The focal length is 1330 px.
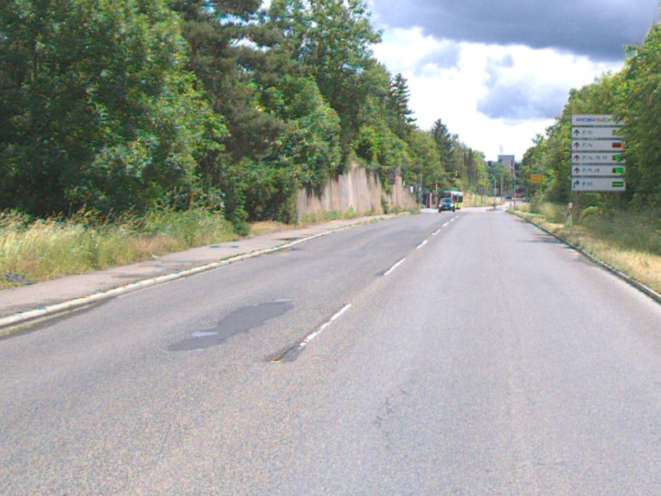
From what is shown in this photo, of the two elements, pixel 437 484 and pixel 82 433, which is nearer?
pixel 437 484

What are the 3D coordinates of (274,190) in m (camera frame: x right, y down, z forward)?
(-2.26, -2.28, 55.47)

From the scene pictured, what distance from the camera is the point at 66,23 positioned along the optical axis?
31.6 m

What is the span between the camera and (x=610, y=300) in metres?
18.7

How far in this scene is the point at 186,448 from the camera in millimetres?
8178

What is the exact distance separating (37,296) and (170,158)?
39.8 ft

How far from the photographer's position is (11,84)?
124ft

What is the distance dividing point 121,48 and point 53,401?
2342cm

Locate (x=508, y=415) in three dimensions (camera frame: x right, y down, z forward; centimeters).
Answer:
(123, 111, 914)

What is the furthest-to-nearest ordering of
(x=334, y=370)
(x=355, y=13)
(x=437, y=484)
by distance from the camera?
(x=355, y=13)
(x=334, y=370)
(x=437, y=484)

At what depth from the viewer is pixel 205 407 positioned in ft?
32.2

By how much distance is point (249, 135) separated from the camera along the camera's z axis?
157ft

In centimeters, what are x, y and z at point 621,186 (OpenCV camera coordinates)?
(1328, -268, 5970)

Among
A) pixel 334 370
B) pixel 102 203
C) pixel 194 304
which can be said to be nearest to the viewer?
pixel 334 370

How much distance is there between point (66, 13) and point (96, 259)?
19.7ft

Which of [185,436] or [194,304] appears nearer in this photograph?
[185,436]

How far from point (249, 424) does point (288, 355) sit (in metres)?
3.81

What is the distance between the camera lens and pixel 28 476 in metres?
7.59

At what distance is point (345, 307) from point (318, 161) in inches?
1848

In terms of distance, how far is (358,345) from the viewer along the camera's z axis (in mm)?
13167

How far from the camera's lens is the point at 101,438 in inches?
344

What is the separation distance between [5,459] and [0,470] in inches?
10.7
